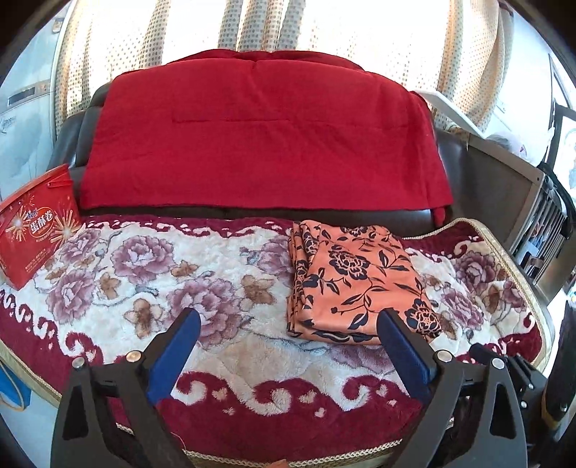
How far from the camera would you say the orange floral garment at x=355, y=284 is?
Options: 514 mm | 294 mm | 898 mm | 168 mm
294 mm

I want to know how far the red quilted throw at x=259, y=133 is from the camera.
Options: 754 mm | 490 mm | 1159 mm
490 mm

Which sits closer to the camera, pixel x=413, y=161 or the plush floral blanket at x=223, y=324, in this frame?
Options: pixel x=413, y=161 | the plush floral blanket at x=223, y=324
the plush floral blanket at x=223, y=324

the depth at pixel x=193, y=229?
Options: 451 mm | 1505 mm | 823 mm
451 mm

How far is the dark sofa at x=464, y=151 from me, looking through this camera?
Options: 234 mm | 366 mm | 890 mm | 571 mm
571 mm

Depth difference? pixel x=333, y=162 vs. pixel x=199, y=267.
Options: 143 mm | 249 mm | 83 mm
143 mm

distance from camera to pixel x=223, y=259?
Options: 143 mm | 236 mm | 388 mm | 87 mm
388 mm

